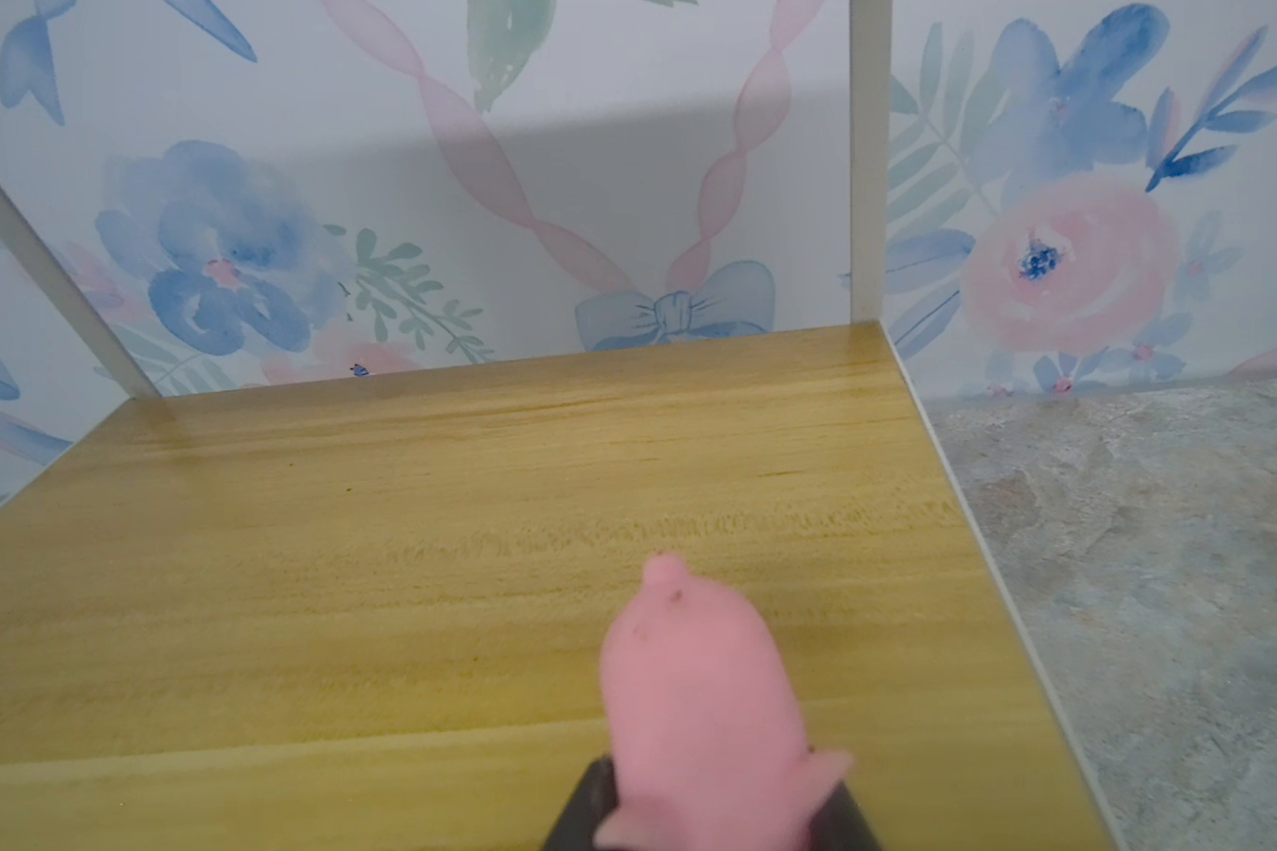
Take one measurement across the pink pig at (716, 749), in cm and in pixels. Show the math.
Physical size ≈ 2.9 cm
Endpoints: (603, 822), (795, 699)
Apparent size = √((795 − 603)² + (822 − 699)²) = 228 px
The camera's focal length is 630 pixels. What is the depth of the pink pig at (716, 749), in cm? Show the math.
Distance = focal length × physical size ÷ apparent size = 630 × 2.9 ÷ 228 = 8.0 cm
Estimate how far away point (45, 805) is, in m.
0.12
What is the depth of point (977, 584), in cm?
13.7
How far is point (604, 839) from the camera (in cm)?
7.7
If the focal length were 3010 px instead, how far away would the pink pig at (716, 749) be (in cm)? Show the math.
Distance = focal length × physical size ÷ apparent size = 3010 × 2.9 ÷ 228 = 38.3 cm
